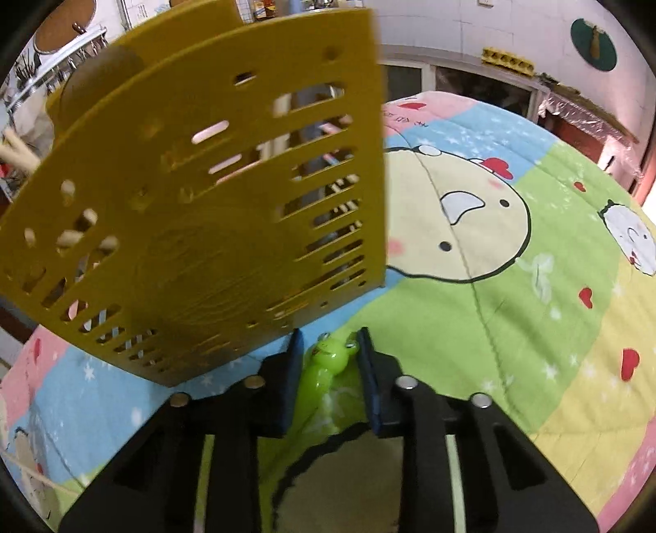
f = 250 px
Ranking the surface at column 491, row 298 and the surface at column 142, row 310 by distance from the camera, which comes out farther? The surface at column 491, row 298 is deeper.
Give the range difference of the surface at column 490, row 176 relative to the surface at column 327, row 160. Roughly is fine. Depth difference is 9 cm.
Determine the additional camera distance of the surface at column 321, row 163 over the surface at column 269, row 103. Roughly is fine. Something like 2 cm.
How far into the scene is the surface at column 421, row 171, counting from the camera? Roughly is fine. The depth is 18 cm.
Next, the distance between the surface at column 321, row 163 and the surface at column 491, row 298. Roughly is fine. I'd say 11 cm.
